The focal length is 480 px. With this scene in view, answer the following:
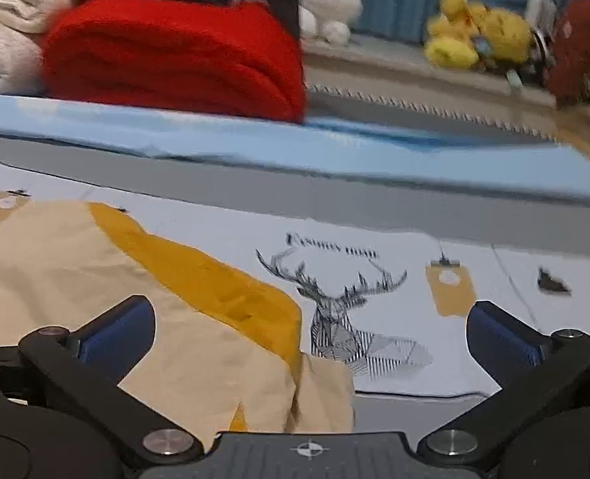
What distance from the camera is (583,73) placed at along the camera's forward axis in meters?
1.238

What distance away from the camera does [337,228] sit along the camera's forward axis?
678 mm

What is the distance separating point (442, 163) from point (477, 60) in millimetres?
638

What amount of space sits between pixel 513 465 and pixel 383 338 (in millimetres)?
444

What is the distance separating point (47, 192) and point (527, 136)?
1284 mm

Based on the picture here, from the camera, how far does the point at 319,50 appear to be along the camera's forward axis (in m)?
1.352

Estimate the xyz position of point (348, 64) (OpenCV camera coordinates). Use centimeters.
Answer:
(16.0, -52.3, 136.3)

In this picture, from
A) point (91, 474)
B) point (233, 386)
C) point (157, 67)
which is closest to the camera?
point (91, 474)

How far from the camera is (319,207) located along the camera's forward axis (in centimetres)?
73.0

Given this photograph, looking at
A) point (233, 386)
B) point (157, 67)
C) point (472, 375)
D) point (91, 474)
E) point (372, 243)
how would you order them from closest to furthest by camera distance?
point (91, 474)
point (233, 386)
point (472, 375)
point (372, 243)
point (157, 67)

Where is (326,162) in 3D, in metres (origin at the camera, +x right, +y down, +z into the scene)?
(0.057, -0.138, 0.857)

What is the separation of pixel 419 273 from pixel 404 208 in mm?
193

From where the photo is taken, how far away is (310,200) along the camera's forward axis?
2.464ft

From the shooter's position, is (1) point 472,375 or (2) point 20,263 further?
(1) point 472,375

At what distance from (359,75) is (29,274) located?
1.216m

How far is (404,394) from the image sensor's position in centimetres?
41.7

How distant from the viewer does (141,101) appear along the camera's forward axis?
92.3 cm

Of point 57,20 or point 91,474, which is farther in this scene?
point 57,20

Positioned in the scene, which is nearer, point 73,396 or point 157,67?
point 73,396

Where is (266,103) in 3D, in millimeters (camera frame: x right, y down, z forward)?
(-57, -264, 910)

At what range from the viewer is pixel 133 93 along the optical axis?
0.915m

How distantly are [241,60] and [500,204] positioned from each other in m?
0.560

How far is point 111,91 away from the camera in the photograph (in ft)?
3.013
